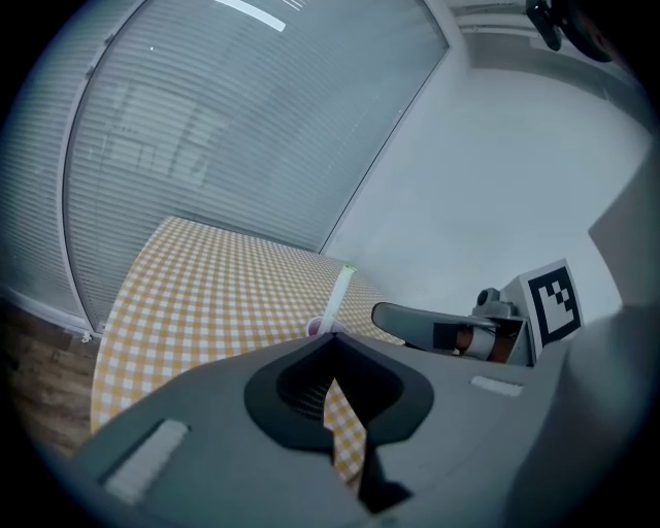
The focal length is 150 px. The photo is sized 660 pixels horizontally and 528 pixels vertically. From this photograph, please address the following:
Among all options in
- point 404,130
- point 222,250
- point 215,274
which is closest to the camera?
point 215,274

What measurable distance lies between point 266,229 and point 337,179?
34.0cm

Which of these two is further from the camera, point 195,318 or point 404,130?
point 404,130

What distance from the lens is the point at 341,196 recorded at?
635 mm

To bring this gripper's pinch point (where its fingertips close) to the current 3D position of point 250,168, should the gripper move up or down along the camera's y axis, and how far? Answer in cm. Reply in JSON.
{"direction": "up", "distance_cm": 34.2}

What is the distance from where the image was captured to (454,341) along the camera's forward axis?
9.4 cm

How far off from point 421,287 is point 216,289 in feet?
2.14

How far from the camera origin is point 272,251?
1.608 feet

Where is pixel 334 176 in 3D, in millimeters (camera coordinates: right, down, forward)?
(13, -339, 567)

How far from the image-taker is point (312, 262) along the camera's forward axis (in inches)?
23.47

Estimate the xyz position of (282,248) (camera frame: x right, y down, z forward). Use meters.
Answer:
(-0.179, -0.054, 0.548)

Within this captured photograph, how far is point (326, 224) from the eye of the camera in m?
0.68

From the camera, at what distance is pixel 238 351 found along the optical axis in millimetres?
170

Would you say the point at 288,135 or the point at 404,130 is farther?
the point at 404,130

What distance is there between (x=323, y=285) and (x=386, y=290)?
1.132 feet

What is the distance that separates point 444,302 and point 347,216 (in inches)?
21.37

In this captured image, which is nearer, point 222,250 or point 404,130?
point 222,250

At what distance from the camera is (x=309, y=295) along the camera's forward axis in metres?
0.39

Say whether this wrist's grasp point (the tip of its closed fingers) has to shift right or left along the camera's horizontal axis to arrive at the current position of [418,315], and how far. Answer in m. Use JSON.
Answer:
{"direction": "right", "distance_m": 0.063}

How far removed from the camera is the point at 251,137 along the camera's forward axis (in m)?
0.35

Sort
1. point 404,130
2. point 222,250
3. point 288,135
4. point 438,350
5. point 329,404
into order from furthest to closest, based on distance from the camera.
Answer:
point 404,130
point 288,135
point 222,250
point 329,404
point 438,350

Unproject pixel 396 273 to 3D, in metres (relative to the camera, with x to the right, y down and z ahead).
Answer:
(0.284, 0.048, 0.648)

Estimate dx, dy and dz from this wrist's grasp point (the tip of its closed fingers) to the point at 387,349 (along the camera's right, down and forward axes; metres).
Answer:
(0.024, -0.003, -0.029)

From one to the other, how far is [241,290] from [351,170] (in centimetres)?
59.3

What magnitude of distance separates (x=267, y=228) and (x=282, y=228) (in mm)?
56

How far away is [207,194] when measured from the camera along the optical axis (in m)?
0.37

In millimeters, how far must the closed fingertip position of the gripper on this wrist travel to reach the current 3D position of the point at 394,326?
50
